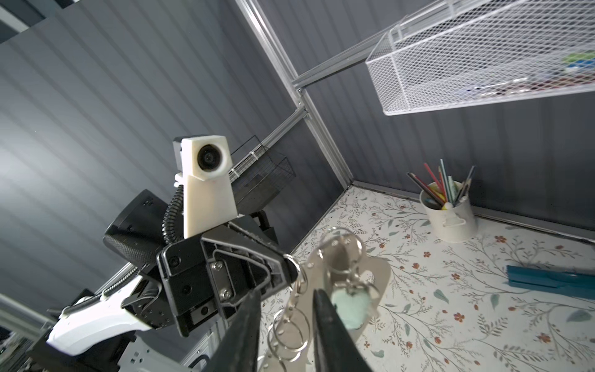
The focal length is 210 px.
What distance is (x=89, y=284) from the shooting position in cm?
60.7

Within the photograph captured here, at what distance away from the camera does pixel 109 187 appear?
0.60 m

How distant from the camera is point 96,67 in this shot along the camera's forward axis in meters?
0.55

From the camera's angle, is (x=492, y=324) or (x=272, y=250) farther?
(x=492, y=324)

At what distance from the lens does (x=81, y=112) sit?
550mm

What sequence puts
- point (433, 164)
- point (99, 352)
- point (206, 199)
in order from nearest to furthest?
point (206, 199)
point (99, 352)
point (433, 164)

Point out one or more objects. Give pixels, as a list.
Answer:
- mint-tagged key (350,306)

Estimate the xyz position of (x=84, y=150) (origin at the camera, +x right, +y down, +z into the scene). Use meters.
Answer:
(-0.546, -0.077, 0.563)

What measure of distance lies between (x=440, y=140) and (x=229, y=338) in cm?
61.9

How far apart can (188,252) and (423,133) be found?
59.9cm

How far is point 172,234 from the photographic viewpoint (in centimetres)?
20.7

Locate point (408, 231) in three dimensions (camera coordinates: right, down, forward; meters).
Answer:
(0.354, 0.137, 0.605)

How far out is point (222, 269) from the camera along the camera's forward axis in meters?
0.16

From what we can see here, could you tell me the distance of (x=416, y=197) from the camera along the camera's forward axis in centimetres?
67.8

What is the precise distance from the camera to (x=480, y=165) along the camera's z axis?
48.2cm

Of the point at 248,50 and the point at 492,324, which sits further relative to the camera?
the point at 248,50

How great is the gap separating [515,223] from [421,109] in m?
0.37

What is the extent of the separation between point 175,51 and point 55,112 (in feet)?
1.10
